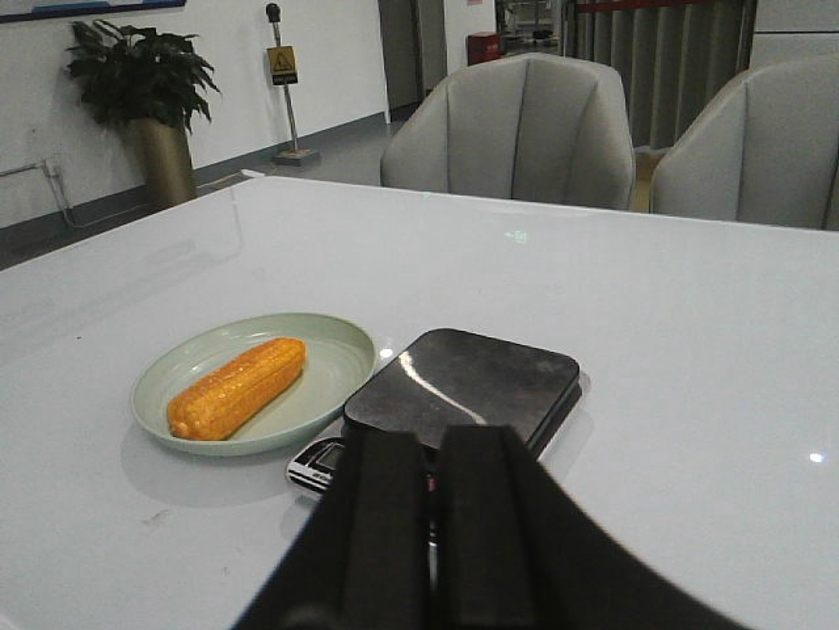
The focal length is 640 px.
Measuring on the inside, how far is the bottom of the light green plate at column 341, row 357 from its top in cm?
2.2
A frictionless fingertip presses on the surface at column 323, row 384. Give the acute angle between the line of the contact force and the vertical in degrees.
3
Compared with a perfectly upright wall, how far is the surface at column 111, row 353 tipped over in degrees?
90
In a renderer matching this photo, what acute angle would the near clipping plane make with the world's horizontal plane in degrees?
63
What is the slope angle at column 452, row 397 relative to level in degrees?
1
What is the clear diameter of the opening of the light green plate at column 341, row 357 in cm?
19.2
